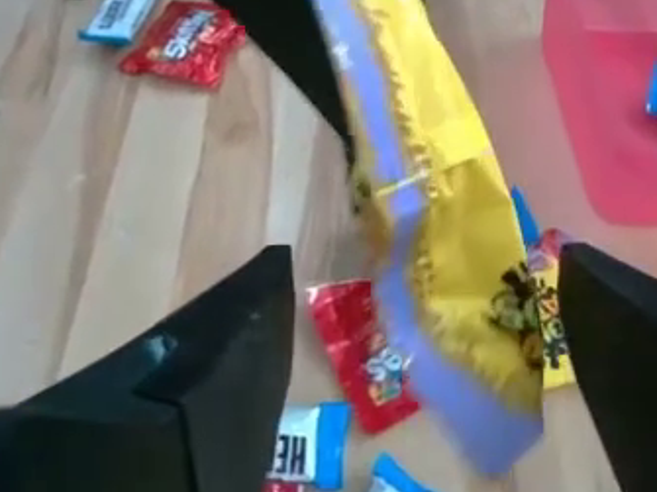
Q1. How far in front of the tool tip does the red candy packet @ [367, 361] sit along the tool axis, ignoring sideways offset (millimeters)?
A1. 139 mm.

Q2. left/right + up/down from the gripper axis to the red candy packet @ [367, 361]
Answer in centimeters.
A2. Aligning the claw with the red candy packet @ [367, 361] in the gripper's frame takes 1.7 cm left and 12.3 cm down.

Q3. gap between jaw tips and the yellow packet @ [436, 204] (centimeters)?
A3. About 1.8 cm straight-line.

